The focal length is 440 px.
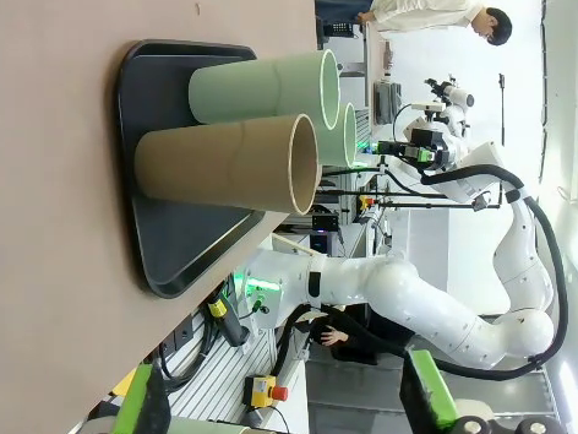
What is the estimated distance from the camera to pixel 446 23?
228.3cm

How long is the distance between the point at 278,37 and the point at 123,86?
0.481 m

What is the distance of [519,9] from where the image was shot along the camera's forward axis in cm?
286.0

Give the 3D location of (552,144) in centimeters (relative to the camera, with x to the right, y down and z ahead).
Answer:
(230.3, -63.4, 337.8)

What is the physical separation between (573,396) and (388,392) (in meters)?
1.543

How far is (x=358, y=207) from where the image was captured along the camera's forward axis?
105.65 inches

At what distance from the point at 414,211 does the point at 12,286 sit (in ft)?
8.226

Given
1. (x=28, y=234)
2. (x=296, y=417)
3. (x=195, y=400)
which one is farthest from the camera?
(x=296, y=417)

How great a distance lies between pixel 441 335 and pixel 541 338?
22.3 centimetres

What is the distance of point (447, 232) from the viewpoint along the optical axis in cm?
244.9

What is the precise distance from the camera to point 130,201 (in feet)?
1.264

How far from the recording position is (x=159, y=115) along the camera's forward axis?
43.2 cm

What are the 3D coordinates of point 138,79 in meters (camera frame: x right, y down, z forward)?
(-0.143, -0.131, 0.394)

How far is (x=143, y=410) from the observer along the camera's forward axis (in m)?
0.107

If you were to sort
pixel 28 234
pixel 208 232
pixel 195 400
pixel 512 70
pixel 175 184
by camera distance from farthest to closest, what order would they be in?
1. pixel 512 70
2. pixel 195 400
3. pixel 208 232
4. pixel 175 184
5. pixel 28 234

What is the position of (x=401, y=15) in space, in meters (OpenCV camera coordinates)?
(0.630, -1.135, 2.278)

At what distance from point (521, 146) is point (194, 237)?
330.5cm

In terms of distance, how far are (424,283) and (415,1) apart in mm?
1880

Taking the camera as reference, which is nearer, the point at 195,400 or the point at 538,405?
the point at 195,400

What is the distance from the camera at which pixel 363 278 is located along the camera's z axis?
3.162 feet

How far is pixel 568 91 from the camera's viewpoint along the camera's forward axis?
3.206 meters

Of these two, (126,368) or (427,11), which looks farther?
(427,11)
